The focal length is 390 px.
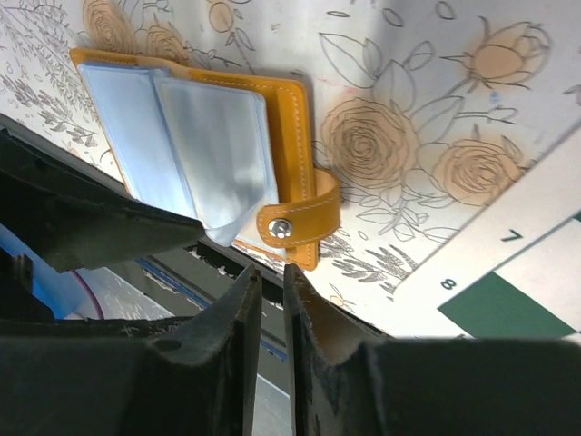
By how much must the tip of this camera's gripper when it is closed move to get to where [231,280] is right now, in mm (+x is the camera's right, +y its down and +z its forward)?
(-35, 25, 133)

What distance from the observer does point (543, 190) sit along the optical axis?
0.420 ft

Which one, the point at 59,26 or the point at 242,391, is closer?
the point at 242,391

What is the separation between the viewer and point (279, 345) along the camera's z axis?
0.30 meters

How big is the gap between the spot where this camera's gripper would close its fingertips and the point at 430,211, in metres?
0.07

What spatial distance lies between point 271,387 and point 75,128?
27.0 centimetres

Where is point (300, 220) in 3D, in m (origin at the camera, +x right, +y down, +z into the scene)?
(0.004, 0.001, 0.162)

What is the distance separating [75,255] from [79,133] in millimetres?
139

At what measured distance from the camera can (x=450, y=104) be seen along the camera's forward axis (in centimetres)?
12.9

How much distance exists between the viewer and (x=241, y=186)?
193 mm

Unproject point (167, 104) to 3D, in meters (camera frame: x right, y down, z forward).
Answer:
(-0.060, -0.055, 0.189)

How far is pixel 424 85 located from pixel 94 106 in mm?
191

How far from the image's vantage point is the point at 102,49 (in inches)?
8.27

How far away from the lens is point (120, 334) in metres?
0.14

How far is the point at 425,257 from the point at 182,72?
0.451 ft

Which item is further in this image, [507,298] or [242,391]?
[507,298]

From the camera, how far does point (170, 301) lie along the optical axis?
0.37 metres

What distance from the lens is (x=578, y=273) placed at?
138 millimetres

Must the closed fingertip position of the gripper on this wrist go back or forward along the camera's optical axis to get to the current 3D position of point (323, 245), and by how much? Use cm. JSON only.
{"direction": "forward", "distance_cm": 5.5}

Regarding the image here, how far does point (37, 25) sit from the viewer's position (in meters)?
0.23

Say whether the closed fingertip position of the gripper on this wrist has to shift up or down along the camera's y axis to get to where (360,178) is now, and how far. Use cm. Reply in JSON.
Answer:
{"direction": "up", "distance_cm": 3.7}

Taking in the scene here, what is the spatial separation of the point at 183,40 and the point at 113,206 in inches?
3.17

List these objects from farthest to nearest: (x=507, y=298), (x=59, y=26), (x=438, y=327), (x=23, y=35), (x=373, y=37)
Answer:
(x=23, y=35) → (x=59, y=26) → (x=438, y=327) → (x=507, y=298) → (x=373, y=37)

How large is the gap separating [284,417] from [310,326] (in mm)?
343

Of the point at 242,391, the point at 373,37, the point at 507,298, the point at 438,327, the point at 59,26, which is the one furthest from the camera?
the point at 59,26

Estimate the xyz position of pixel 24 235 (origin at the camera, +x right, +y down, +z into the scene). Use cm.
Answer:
(-11.3, 0.8, 16.1)

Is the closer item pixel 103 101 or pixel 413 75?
pixel 413 75
